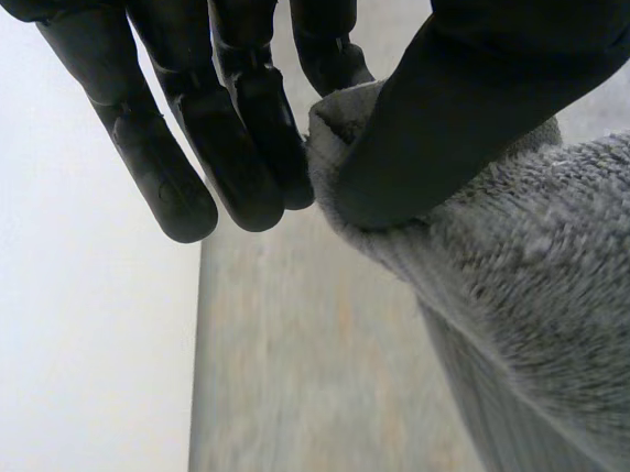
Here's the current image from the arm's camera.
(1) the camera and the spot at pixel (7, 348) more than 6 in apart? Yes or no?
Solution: Yes.
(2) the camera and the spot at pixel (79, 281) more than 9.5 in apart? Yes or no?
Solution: Yes.
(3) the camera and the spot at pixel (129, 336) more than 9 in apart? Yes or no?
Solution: Yes.
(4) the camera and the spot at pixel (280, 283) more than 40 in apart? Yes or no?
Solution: No.
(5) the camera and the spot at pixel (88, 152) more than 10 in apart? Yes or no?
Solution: Yes.
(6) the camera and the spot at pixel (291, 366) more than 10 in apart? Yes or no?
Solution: Yes.
